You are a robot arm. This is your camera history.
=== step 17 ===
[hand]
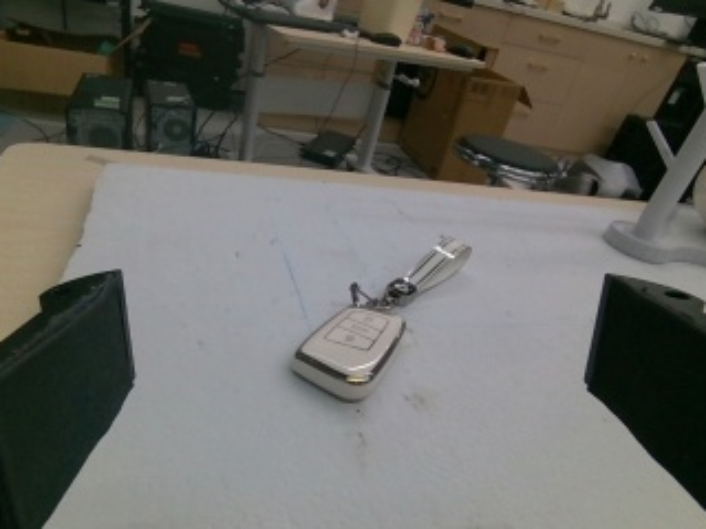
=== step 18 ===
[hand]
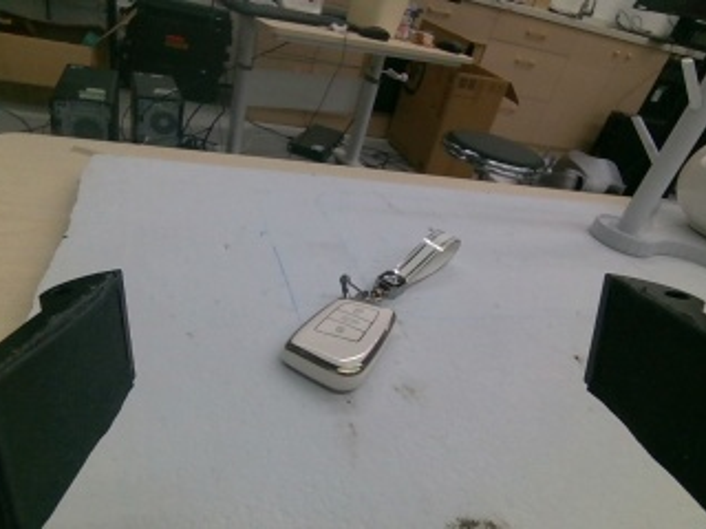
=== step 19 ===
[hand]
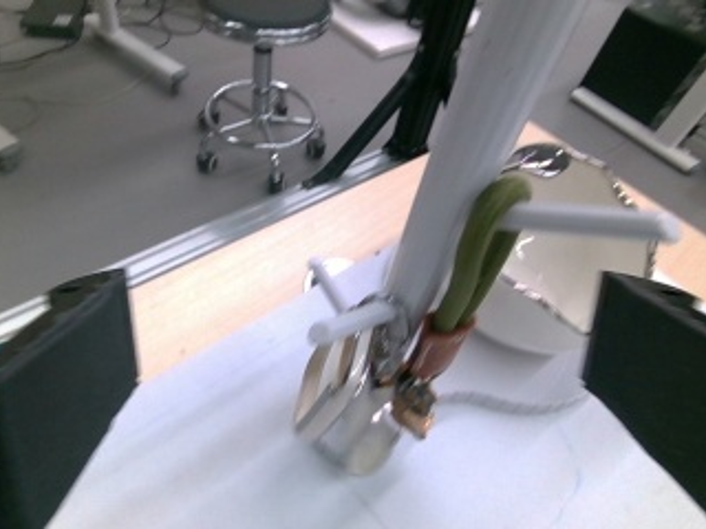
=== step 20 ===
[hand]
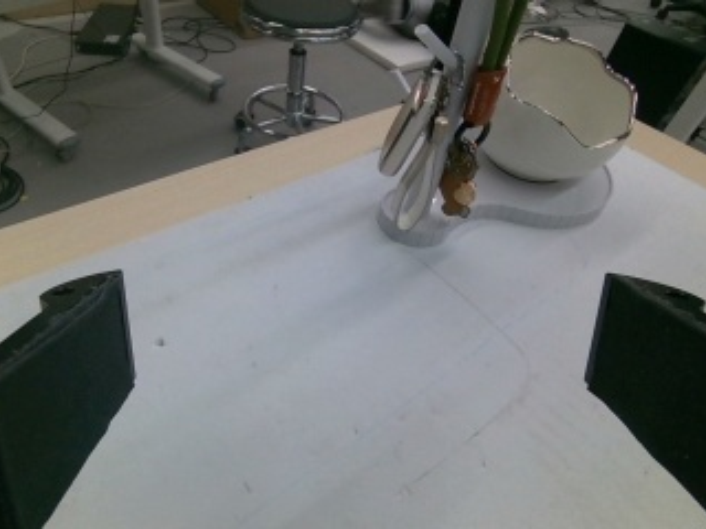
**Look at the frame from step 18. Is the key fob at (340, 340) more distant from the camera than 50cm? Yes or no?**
no

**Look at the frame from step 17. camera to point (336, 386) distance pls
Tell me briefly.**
Approximately 22.4cm.

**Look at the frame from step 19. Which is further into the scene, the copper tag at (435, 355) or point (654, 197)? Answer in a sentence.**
Point (654, 197) is further.

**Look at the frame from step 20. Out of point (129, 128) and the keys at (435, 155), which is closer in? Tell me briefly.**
the keys at (435, 155)

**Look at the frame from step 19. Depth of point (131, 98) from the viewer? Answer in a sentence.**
The camera is 147.1cm from point (131, 98).

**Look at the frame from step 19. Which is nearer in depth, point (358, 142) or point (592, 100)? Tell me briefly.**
Point (358, 142), by the look of it.

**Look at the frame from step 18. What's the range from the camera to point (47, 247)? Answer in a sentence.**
It's roughly 29.4cm from the lens.

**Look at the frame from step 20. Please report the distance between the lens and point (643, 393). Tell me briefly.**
Approximately 8.6cm.

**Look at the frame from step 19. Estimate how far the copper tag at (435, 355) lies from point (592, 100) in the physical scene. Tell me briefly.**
Roughly 200.4cm in a straight line.

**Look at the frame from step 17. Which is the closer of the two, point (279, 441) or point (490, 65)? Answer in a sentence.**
It's point (279, 441).

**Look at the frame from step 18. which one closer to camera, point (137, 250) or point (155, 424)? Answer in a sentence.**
The closer one is point (155, 424).

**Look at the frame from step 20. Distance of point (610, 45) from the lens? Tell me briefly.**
Somewhere near 258.2cm.

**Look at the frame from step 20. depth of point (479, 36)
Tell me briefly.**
About 28.0cm from the camera.

